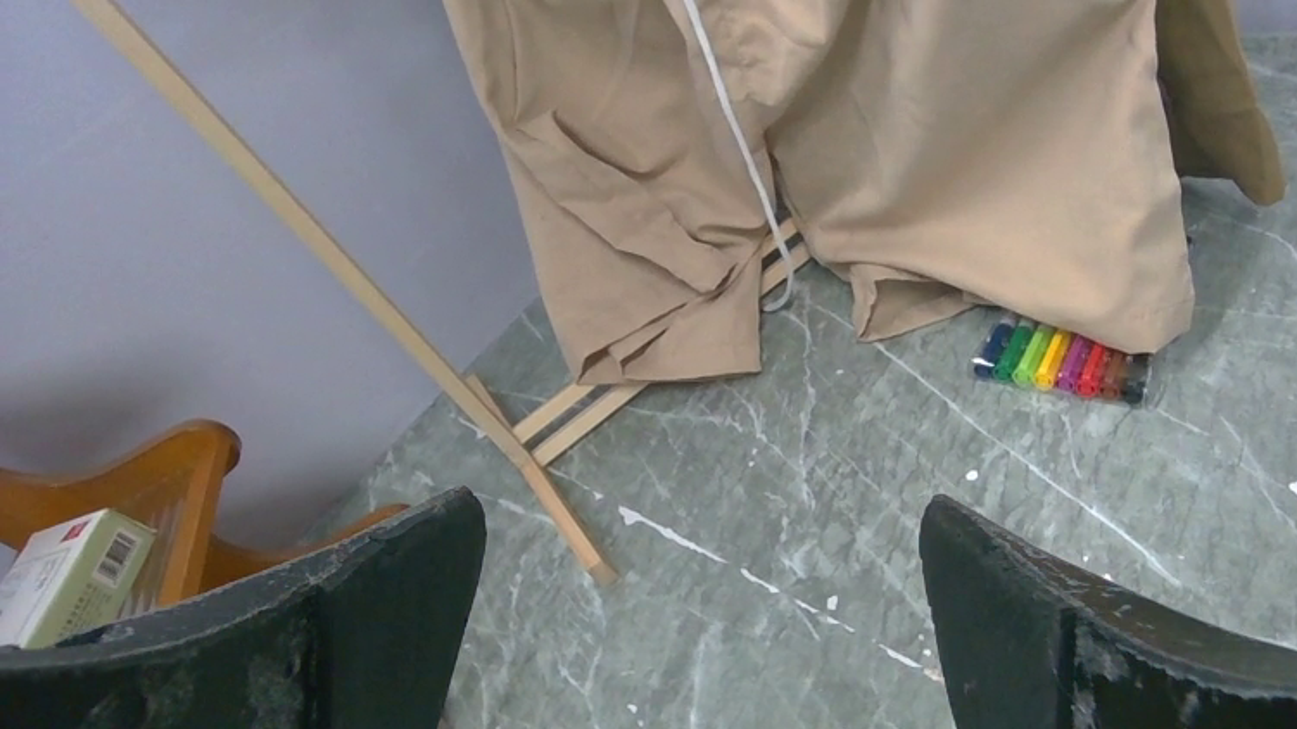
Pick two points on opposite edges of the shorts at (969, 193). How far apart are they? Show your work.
Real size ≈ 50.7 cm
Endpoints: (515, 193), (1282, 193)
Apparent size = 1282 - 515 = 767 px
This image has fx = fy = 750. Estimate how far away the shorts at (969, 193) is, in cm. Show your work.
Distance = focal length · real size / apparent size = 750 · 50.7 / 767 = 49.6 cm
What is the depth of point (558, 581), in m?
0.503
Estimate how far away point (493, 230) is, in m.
0.701
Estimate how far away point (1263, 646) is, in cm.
7.7
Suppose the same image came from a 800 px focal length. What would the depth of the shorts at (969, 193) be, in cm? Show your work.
Distance = focal length · real size / apparent size = 800 · 50.7 / 767 = 52.9 cm
